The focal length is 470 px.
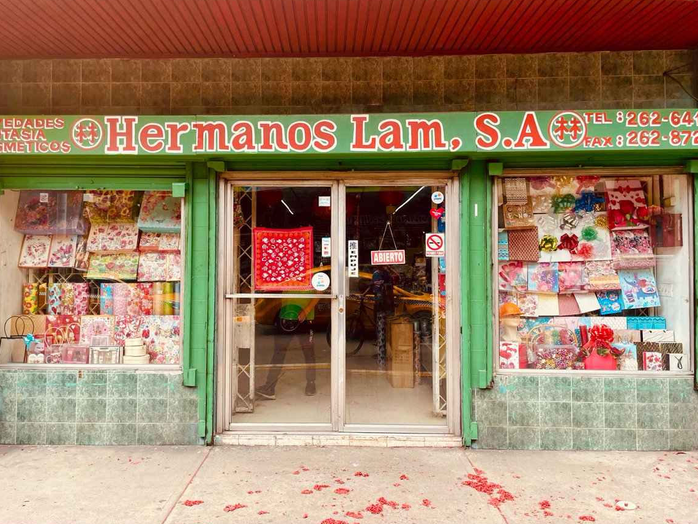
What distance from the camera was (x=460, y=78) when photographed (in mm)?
4833

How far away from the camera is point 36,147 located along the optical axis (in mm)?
4468

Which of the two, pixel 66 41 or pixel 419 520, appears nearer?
pixel 419 520

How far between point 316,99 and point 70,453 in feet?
13.8

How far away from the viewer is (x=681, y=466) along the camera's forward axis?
165 inches

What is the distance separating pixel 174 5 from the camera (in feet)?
13.1

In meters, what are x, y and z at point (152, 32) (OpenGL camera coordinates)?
(-1.84, 2.15, -4.42)

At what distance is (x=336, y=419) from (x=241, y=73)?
3701 millimetres

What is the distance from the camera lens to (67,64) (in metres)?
4.97

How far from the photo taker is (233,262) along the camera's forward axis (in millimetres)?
4941

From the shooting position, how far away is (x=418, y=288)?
16.5ft

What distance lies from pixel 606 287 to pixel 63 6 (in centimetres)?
570

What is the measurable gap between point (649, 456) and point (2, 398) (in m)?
6.32

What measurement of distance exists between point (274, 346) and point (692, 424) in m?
4.21

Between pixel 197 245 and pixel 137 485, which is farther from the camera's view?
pixel 197 245

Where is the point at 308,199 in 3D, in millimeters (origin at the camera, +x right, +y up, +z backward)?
(-425, 652, -4895)

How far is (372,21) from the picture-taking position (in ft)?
13.9

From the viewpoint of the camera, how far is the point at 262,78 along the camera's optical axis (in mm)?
4893

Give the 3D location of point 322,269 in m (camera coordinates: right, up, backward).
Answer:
(-0.28, -0.07, -4.91)

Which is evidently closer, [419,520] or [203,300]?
[419,520]

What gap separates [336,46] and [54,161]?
3.05 metres
